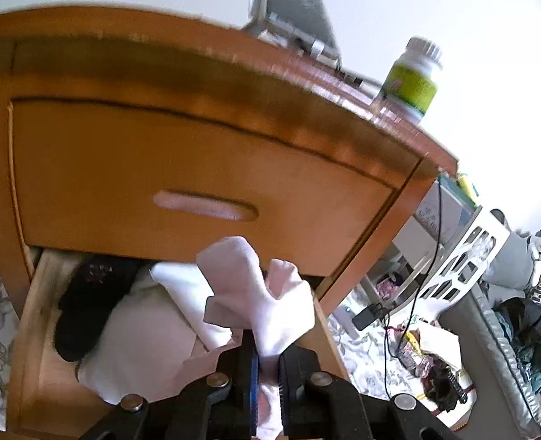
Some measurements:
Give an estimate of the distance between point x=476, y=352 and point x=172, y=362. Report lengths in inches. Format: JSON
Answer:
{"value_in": 40.8}
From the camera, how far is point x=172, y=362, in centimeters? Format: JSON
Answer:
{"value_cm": 22.2}
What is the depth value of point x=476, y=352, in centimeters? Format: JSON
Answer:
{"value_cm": 70.4}
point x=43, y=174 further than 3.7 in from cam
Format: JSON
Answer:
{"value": true}
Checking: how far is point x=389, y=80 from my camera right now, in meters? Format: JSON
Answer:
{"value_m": 0.256}
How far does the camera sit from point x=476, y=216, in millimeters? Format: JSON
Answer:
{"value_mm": 559}
